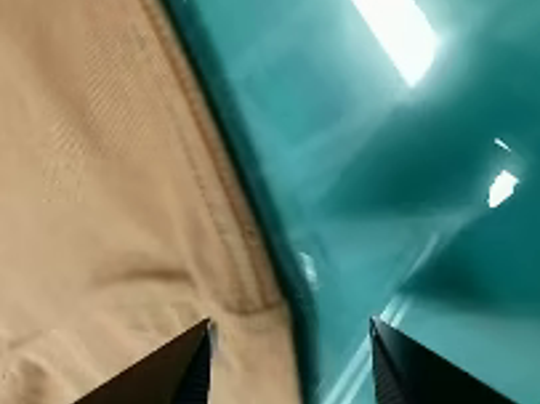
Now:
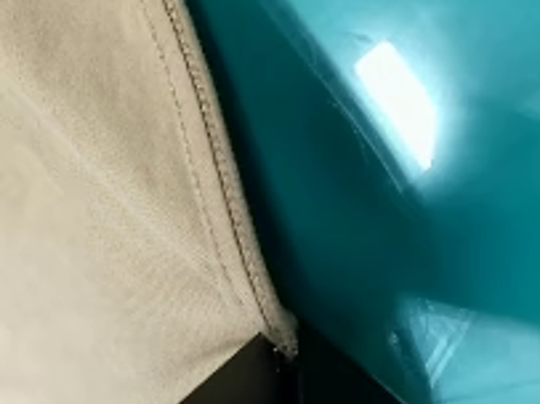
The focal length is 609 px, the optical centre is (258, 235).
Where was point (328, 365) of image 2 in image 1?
on the gripper
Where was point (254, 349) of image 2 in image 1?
on the gripper
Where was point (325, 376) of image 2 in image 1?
on the gripper
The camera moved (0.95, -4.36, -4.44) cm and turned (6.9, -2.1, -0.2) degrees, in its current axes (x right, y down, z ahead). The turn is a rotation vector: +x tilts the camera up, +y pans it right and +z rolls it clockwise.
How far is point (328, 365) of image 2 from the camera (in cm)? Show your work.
Match in image 1: it moves with the camera, so can't triangulate
Estimated depth: about 15.6 cm
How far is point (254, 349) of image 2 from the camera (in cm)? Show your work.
Match in image 1: it moves with the camera, so can't triangulate
Estimated depth: about 16.6 cm
